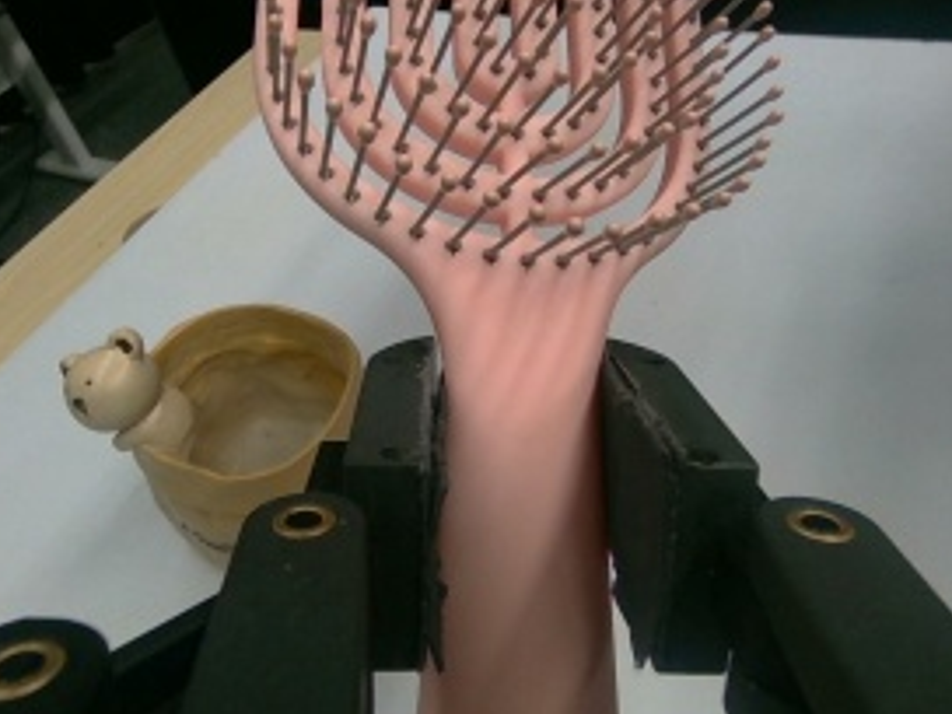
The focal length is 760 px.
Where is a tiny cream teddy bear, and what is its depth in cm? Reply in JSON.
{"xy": [124, 400], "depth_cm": 21.5}
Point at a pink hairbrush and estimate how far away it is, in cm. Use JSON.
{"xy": [467, 152], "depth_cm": 9.5}
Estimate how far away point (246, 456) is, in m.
0.276
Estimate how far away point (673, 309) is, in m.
0.333
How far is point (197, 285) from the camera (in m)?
0.393
